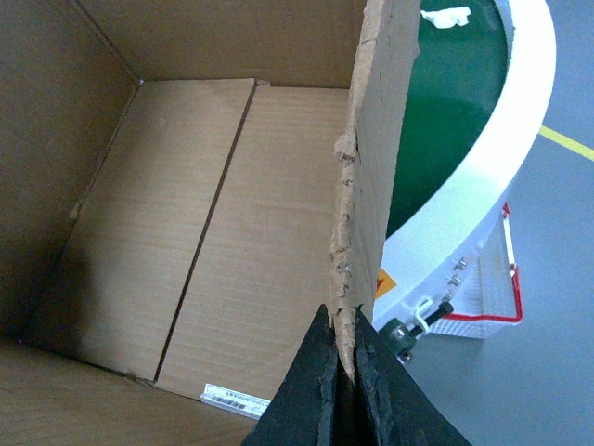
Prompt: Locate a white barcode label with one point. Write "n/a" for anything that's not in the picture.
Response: [233, 400]

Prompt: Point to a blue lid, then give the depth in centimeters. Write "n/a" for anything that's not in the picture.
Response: n/a

